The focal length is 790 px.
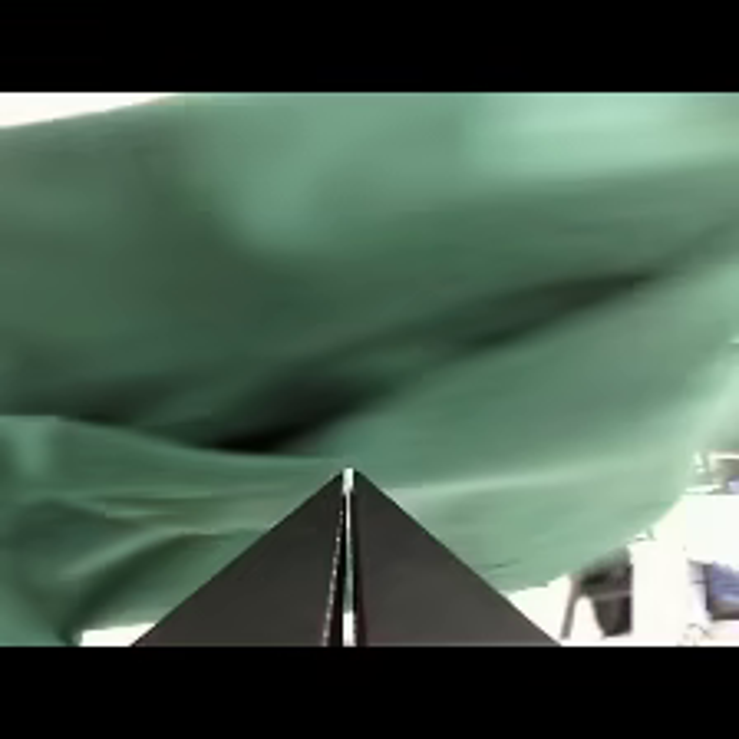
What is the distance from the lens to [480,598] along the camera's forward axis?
115 mm

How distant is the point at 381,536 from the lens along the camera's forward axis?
0.447 ft

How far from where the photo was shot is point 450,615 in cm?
11.2
